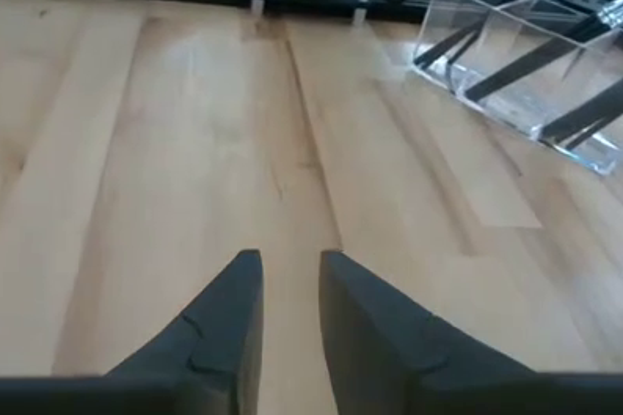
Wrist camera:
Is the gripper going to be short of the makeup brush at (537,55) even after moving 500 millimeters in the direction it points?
no
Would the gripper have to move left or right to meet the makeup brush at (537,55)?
right
